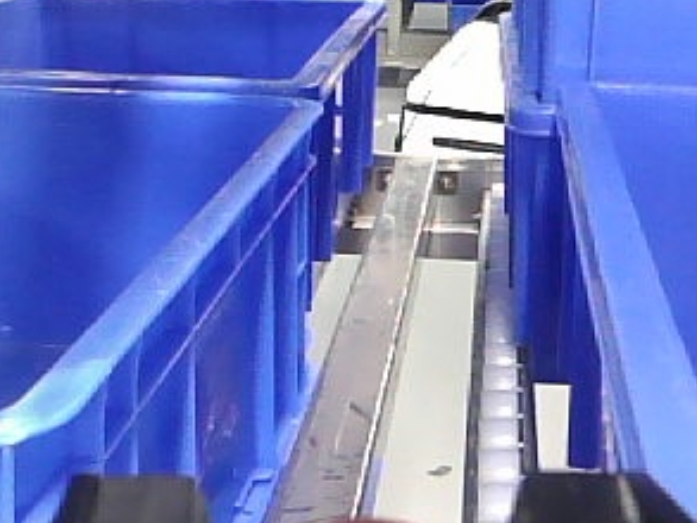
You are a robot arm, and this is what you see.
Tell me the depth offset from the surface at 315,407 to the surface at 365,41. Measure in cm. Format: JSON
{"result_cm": 26.3}
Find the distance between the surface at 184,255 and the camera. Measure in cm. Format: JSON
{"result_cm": 36.9}
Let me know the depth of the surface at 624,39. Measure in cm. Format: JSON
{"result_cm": 61.7}
